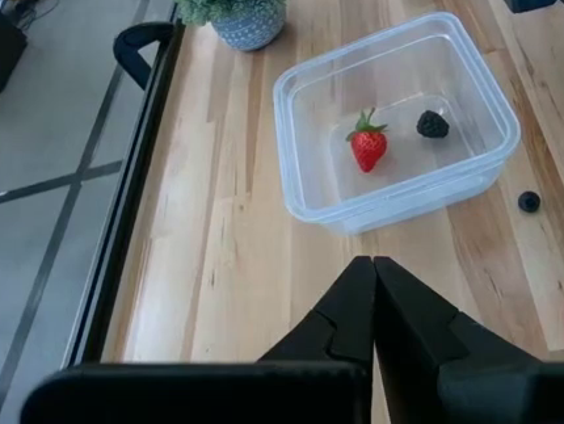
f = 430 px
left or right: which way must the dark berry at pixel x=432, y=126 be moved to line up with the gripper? Left.
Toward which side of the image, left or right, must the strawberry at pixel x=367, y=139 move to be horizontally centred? Left.
